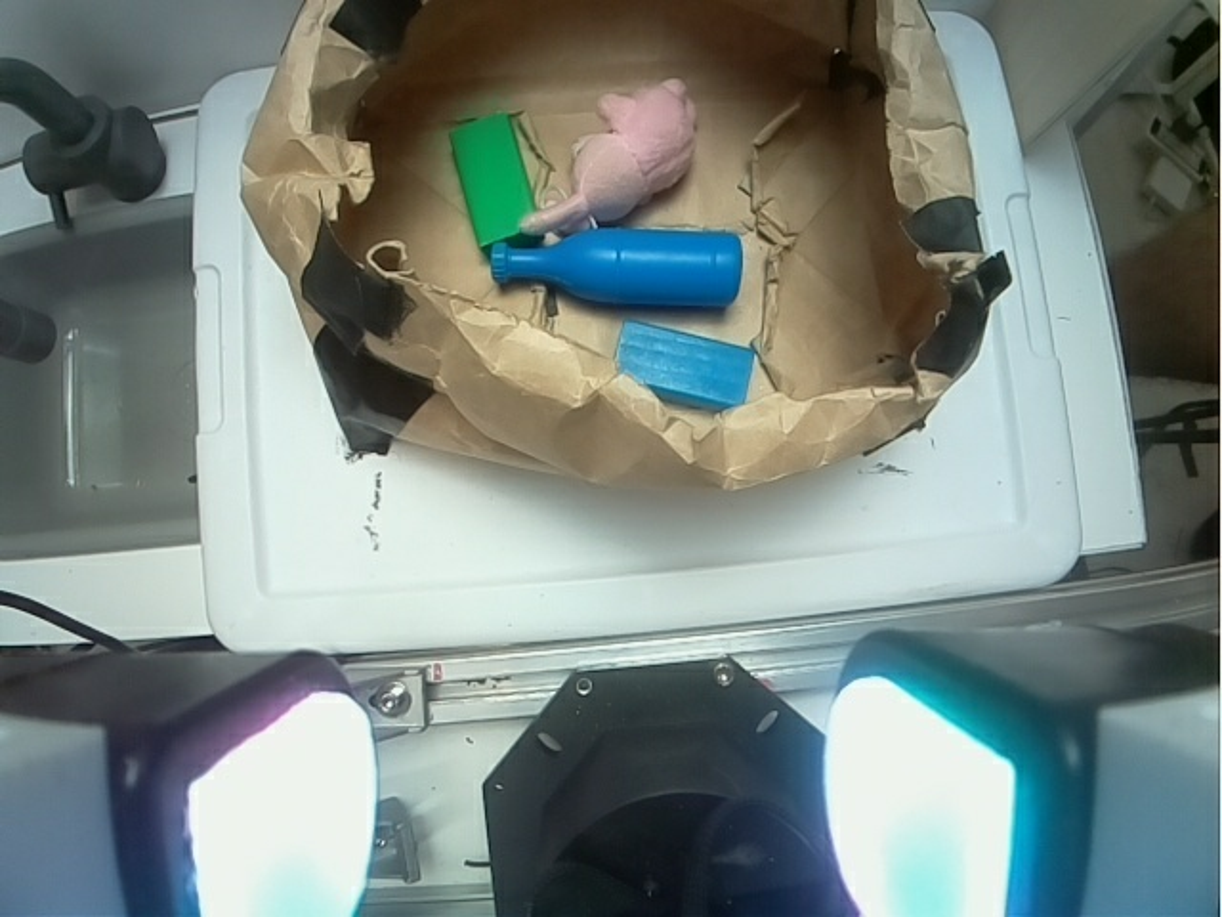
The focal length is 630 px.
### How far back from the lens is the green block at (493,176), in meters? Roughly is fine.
0.30 m

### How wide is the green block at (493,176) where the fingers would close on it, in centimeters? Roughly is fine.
3 cm

